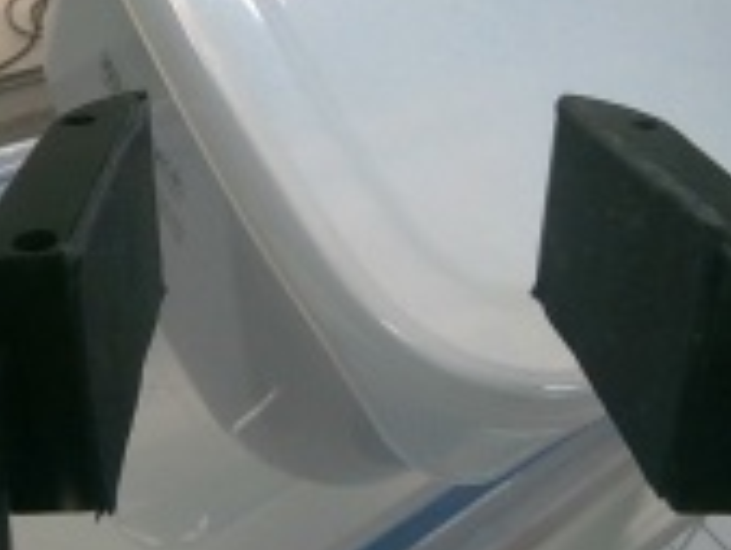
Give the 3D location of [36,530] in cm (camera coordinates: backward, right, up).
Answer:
(-14.4, -5.0, -3.9)

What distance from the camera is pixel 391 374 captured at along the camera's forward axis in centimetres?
13.8

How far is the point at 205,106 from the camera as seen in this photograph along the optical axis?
0.142m

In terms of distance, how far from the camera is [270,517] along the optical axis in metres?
0.152

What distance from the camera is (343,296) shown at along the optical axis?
5.41 inches

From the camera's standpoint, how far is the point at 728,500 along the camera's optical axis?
0.086 m

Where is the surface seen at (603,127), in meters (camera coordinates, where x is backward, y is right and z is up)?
(-0.099, 0.025, 0.015)

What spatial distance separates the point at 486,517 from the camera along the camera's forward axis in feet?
0.566

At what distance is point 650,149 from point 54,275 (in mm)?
59

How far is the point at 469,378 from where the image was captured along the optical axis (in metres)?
0.133

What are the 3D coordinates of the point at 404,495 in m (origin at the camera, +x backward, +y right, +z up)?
(-0.159, 0.006, -0.036)

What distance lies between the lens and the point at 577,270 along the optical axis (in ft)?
0.339

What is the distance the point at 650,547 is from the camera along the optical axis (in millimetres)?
247

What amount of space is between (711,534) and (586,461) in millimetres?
322
